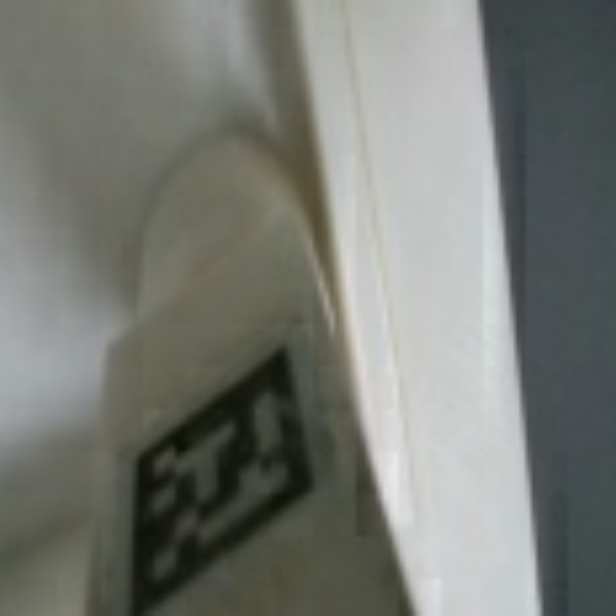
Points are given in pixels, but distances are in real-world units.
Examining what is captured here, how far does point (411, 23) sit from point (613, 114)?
0.060 m

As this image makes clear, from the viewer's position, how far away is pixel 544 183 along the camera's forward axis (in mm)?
166

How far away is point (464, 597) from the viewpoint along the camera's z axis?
0.487ft

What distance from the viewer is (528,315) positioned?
0.171 m

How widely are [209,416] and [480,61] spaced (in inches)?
2.18

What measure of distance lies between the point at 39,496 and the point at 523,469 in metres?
0.089

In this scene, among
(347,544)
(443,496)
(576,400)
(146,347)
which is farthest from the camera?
(576,400)

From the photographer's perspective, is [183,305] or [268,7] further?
[268,7]

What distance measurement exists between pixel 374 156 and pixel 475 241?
0.019 m

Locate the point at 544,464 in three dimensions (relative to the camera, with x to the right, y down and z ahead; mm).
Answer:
(51, 19, 180)

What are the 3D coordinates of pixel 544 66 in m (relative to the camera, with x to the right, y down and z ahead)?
(0.046, -0.026, 0.160)

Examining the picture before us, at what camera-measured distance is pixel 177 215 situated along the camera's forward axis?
0.466ft

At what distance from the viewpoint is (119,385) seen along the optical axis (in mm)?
114

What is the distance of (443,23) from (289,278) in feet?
0.113

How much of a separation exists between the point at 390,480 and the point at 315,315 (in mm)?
43

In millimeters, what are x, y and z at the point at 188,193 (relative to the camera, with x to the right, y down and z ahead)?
(-20, -11, 143)

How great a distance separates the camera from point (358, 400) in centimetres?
13.7

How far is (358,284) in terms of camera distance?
5.22 inches

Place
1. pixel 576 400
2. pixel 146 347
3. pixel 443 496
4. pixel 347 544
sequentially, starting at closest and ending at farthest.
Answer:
1. pixel 347 544
2. pixel 146 347
3. pixel 443 496
4. pixel 576 400

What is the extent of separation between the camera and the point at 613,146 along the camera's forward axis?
166mm

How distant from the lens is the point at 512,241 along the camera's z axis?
6.59 inches

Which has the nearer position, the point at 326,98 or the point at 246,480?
the point at 246,480

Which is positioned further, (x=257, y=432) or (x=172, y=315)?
(x=172, y=315)
